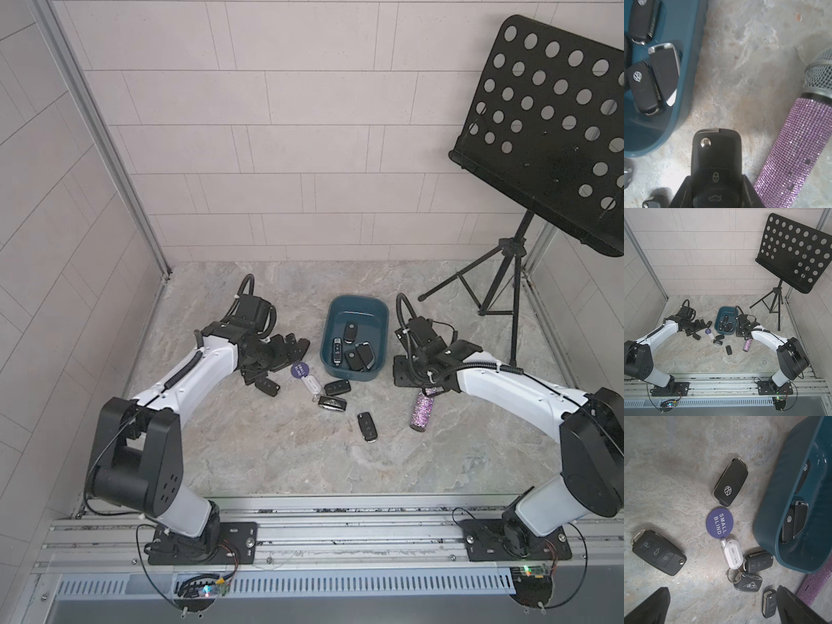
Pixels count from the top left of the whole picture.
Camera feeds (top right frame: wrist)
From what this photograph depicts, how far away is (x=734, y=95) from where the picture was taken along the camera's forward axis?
0.569ft

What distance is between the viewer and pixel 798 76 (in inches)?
6.70

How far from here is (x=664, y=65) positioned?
0.527ft

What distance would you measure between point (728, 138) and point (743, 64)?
0.368ft

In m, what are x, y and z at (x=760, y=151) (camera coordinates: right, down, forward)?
(0.042, 0.059, 0.170)

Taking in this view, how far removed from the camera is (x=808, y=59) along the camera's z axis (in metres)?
0.170

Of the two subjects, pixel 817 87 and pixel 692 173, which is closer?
pixel 692 173

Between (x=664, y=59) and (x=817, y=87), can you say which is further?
(x=664, y=59)

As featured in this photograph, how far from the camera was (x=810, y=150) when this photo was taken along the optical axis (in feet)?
0.421

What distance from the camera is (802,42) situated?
0.171 metres

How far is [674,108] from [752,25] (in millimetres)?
145

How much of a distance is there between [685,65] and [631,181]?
0.644ft

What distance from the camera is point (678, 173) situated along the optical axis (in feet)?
0.574

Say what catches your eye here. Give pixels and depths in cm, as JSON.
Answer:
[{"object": "purple sequinned microphone", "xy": [803, 145], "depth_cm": 12.9}, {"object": "car key", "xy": [716, 145], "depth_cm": 8.7}]

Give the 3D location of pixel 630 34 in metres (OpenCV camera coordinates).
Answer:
(-0.135, -0.090, 0.163)

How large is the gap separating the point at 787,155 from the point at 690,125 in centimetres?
12.4

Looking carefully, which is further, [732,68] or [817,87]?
[732,68]

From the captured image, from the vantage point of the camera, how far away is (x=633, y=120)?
0.171 metres
